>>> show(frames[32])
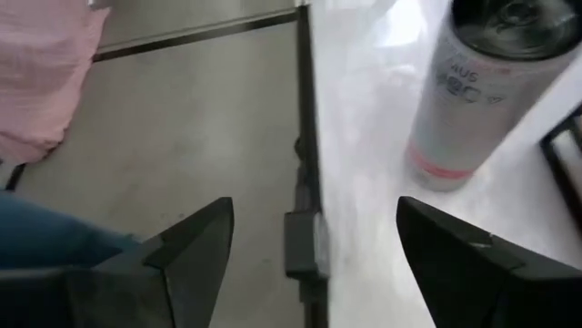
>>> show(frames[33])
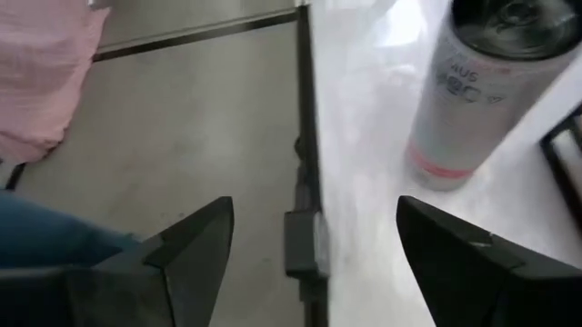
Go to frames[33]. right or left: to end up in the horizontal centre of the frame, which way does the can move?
Left.

